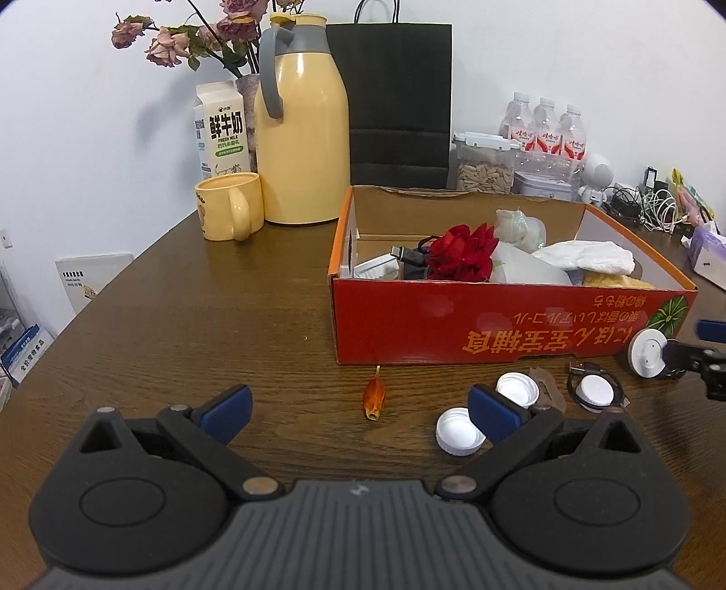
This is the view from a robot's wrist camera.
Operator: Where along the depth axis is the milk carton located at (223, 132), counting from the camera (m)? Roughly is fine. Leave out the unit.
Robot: 0.47
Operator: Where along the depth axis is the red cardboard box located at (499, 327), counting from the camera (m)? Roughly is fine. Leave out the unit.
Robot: 0.21
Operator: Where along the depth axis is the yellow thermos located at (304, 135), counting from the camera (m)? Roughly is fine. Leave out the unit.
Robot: 0.40
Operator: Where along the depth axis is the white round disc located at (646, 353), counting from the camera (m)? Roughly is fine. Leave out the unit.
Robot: 0.20
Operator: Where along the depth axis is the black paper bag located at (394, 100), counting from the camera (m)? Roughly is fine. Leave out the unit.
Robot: 0.49
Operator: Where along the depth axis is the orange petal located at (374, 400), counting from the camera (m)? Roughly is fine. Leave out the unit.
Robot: 0.20
